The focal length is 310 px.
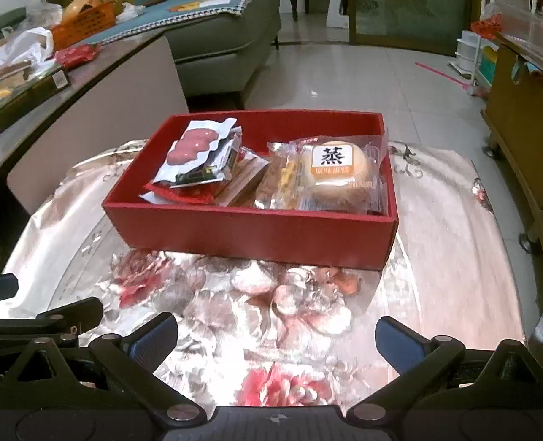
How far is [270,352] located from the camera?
24.5 centimetres

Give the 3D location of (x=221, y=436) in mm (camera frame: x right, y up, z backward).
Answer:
(-9, -38, -46)

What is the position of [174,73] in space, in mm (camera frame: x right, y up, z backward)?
(-269, 413, -783)

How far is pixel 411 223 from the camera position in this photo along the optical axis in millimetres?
321

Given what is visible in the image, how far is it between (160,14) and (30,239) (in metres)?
0.84

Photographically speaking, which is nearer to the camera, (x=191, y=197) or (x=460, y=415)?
(x=460, y=415)

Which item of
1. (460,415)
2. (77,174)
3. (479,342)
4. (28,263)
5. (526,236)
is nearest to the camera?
(460,415)

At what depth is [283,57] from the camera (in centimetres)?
150.4

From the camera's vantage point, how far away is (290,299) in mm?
277

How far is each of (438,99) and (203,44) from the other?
2.948 feet

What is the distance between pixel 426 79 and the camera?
121.1cm

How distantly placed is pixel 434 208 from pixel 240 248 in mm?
224

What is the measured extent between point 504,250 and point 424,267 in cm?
11.0

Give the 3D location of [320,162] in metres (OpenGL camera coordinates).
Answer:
(0.041, 0.049, -0.260)

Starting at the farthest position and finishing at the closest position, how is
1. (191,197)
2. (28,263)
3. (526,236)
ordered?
(526,236)
(28,263)
(191,197)

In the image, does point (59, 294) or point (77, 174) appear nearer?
point (59, 294)

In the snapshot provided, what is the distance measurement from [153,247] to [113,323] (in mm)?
94

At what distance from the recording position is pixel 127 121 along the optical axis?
620 millimetres

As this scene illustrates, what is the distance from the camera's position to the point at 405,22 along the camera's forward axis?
4.751 feet

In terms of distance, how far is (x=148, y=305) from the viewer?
0.941 feet

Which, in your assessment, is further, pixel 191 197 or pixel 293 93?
pixel 293 93

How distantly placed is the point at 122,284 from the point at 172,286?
62mm

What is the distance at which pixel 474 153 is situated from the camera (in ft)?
2.68
